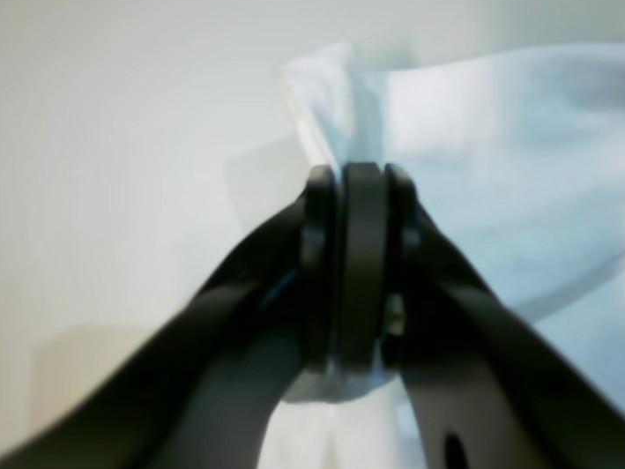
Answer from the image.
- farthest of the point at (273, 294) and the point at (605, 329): The point at (605, 329)
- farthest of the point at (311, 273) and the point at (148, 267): The point at (148, 267)
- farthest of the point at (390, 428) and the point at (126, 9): The point at (126, 9)
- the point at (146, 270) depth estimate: 6.7 inches
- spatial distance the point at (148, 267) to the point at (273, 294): 3.9 inches
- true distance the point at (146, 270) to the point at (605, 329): 6.1 inches
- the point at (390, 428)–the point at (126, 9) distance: 7.0 inches
